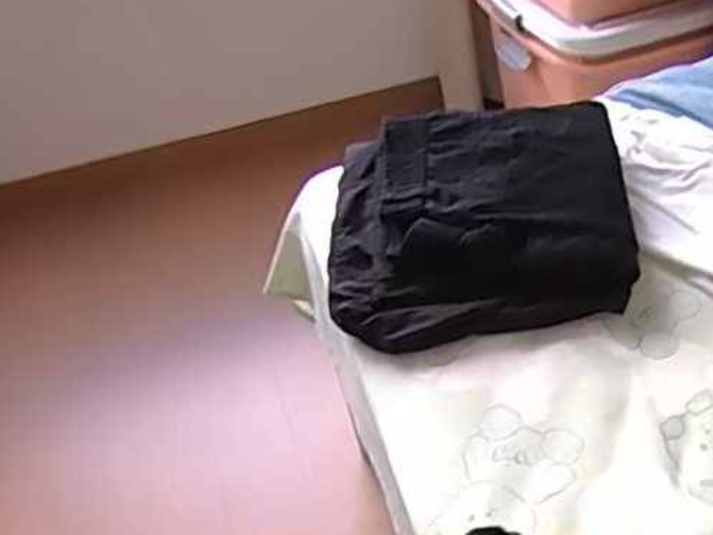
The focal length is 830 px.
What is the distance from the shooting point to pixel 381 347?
0.772 metres

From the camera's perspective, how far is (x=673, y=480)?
604 millimetres

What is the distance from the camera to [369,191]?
0.904m

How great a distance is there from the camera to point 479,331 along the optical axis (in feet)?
2.466

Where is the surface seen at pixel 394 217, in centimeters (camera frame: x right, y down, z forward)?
(4.0, -5.0, 84.7)

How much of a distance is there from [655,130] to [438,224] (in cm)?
34.1

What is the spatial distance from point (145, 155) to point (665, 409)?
1.544 metres

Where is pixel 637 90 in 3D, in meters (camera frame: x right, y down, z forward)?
(0.360, -0.229, 1.038)

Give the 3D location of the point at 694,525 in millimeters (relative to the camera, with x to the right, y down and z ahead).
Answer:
(249, 191, 572)

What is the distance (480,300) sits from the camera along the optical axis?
757 millimetres

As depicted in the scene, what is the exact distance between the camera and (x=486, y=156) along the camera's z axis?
2.797 ft

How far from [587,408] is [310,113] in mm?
1612

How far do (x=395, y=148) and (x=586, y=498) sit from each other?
0.445 metres

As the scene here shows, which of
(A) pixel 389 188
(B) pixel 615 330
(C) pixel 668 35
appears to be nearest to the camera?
(B) pixel 615 330

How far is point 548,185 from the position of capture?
797 millimetres

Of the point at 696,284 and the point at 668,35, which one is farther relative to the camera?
the point at 668,35

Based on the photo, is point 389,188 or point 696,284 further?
point 389,188

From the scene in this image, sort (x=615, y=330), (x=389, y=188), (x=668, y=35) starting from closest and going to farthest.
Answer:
1. (x=615, y=330)
2. (x=389, y=188)
3. (x=668, y=35)

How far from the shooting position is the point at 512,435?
663 millimetres

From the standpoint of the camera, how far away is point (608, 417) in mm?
657

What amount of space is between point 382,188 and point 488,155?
11.6cm

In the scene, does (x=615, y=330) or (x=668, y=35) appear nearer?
(x=615, y=330)

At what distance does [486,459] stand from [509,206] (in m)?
0.260
